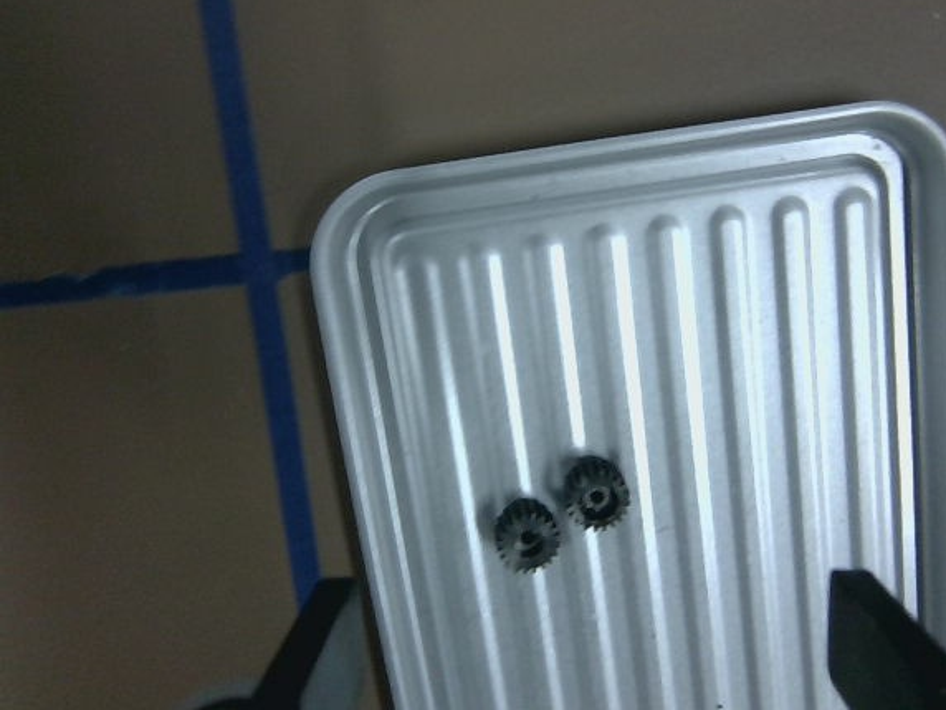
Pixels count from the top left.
Q: Should the operator aim the camera further right or left to frame the ribbed metal tray @ 718,308 in the middle?
A. left
B. right
A: B
Q: Which way, right or left, should the robot turn its wrist to bring the ribbed metal tray @ 718,308 to the middle of the picture?
A. right
B. left
A: A
